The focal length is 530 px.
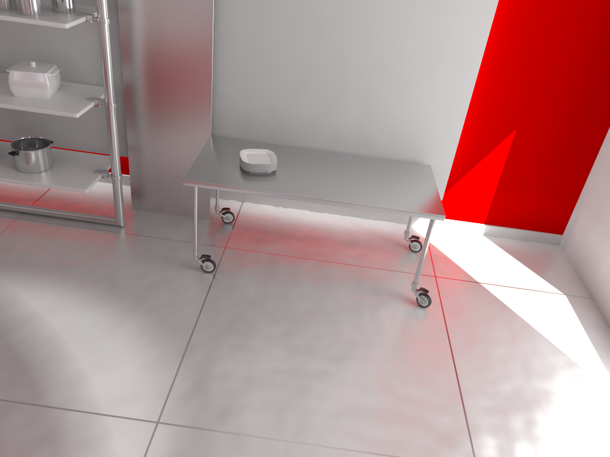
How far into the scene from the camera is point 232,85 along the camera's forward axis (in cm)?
355

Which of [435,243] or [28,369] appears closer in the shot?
[28,369]

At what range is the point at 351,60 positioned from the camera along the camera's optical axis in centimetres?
340

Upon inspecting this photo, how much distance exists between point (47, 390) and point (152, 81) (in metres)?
2.02

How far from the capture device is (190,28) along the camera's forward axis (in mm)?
3314

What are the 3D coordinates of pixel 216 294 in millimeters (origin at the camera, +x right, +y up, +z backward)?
(-553, -411, -3302)

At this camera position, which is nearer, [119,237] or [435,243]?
[119,237]

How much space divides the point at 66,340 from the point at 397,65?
2.56 m

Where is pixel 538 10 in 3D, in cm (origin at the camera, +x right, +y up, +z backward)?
(152, 142, -344)

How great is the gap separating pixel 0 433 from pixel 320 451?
1.42m

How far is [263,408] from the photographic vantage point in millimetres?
2603

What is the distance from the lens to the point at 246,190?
10.1 ft

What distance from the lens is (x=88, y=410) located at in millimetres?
2480

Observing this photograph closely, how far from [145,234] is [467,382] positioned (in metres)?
2.35

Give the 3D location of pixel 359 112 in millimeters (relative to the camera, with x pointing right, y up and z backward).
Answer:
(369, 784, -3576)

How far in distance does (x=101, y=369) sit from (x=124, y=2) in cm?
219

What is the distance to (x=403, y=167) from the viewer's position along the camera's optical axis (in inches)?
142

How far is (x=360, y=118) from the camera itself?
360cm

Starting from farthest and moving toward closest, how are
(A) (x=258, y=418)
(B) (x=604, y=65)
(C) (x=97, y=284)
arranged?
(B) (x=604, y=65) → (C) (x=97, y=284) → (A) (x=258, y=418)

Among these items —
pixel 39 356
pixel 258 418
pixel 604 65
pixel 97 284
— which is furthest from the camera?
pixel 604 65

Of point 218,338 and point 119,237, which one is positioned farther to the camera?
point 119,237

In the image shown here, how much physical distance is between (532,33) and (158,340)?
3.07 meters

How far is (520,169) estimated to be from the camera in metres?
4.01
